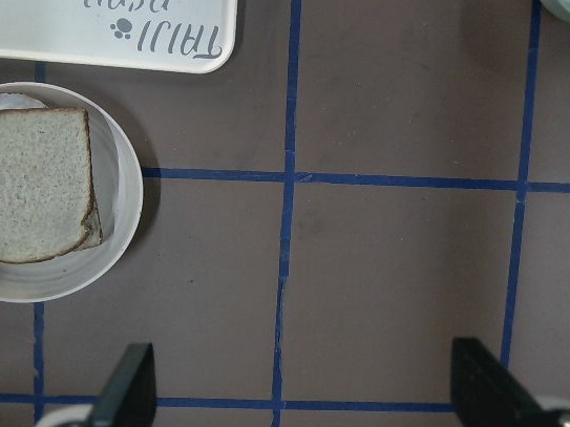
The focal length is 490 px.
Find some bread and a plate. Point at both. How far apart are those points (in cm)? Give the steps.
Bread: at (26, 177), depth ≈ 44.7 cm
Plate: at (57, 277), depth ≈ 46.9 cm
Gap in the image plane ≈ 9.8 cm
Depth gap = 46.9 − 44.7 = 2.2 cm
Straight-line distance = √(gap in the image plane² + depth gap²) = √(9.8² + 2.2²) = 10.0 cm
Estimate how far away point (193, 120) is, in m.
0.479
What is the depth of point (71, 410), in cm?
50.1
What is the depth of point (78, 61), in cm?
46.3
